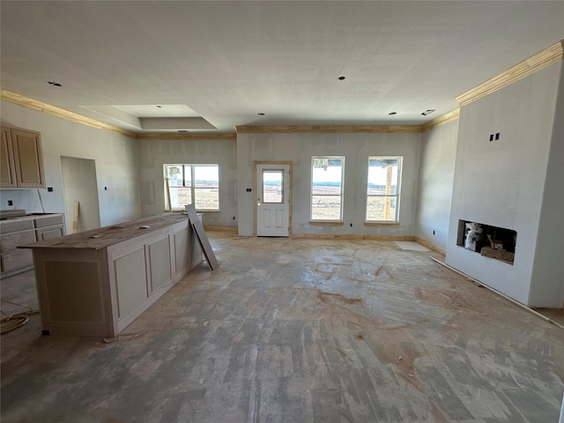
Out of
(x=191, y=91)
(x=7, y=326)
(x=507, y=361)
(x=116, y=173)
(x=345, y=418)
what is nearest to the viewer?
(x=345, y=418)

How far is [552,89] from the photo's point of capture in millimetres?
2691

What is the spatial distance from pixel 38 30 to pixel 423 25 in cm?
373

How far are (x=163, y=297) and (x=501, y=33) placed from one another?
4824 mm

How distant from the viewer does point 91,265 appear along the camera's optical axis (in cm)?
223

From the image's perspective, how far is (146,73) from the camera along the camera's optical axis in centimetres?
327

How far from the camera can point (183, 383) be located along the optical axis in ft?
5.92

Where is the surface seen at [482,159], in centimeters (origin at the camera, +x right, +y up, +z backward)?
(304, 79, -360)

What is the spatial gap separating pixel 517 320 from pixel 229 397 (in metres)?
3.20

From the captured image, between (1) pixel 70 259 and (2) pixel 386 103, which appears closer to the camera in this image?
(1) pixel 70 259

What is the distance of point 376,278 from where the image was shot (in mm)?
3865

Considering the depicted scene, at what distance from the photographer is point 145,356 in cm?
209

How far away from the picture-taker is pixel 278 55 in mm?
2783

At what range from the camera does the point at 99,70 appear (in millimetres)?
3209

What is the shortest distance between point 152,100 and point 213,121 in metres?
1.65

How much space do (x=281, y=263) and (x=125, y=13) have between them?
13.0ft

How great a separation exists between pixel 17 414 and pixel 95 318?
2.71ft

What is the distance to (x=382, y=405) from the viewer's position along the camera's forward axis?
164 cm

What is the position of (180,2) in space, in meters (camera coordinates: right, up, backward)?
(-0.84, 1.72, -1.95)

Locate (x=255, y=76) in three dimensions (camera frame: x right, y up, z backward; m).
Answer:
(-0.38, 1.89, -3.32)

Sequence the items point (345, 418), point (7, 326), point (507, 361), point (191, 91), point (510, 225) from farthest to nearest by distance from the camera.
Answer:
point (191, 91) > point (510, 225) > point (7, 326) > point (507, 361) > point (345, 418)

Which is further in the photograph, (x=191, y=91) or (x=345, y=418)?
(x=191, y=91)
